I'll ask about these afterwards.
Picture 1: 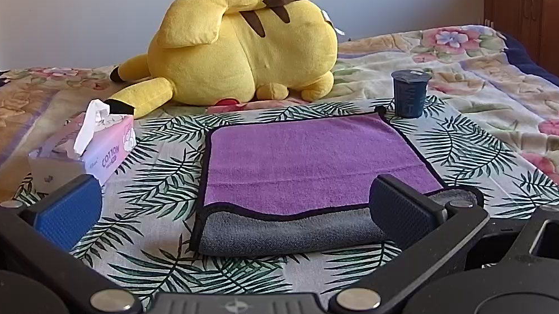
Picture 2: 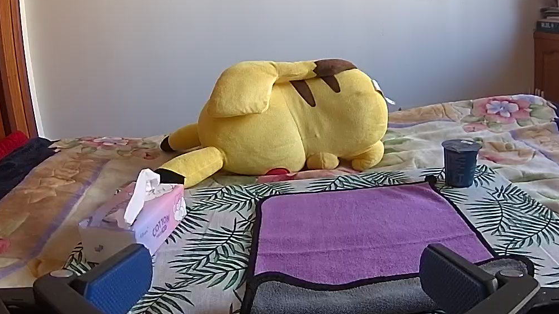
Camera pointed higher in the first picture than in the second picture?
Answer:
no
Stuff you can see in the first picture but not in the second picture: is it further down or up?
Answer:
down
